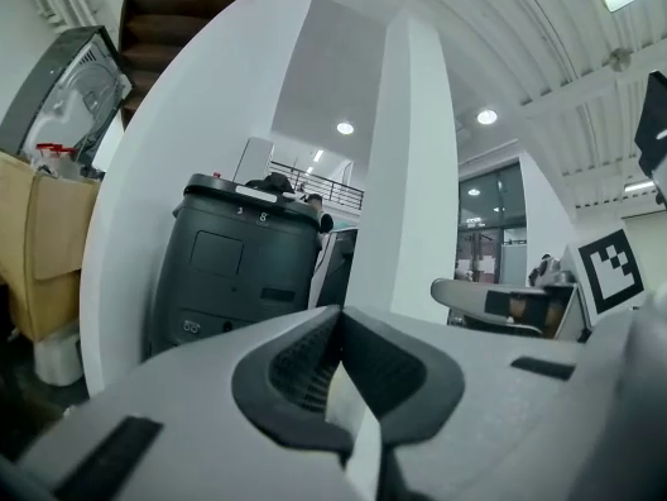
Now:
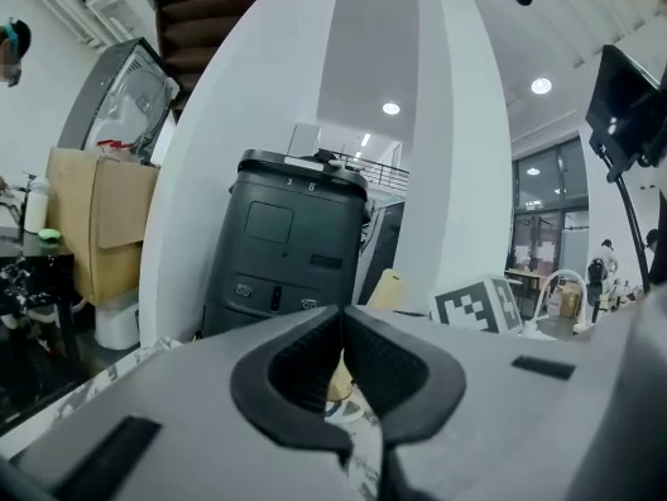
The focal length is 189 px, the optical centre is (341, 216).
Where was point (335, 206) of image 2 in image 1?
[287, 238]
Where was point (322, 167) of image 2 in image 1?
[275, 199]
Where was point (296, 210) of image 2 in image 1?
[246, 241]
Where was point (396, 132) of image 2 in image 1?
[348, 151]
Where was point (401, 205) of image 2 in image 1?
[353, 232]
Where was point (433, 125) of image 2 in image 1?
[389, 164]
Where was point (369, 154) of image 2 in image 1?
[320, 170]
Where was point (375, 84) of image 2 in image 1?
[332, 103]
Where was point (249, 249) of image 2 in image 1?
[195, 283]
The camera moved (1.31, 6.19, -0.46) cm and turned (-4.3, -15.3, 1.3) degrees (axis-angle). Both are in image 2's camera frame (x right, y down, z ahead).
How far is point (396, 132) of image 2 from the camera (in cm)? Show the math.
In image 1: (348, 151)
Lens distortion: small
Without the rotation = (348, 151) rotated by (4.3, 15.3, -1.3) degrees = (400, 130)
Disparity in x = 400 - 396 = 4 px, too small to triangulate
Estimated depth ≈ 616.8 cm
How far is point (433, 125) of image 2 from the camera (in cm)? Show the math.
In image 1: (389, 164)
Lens distortion: too large to triangulate
Estimated depth ≈ 48.6 cm
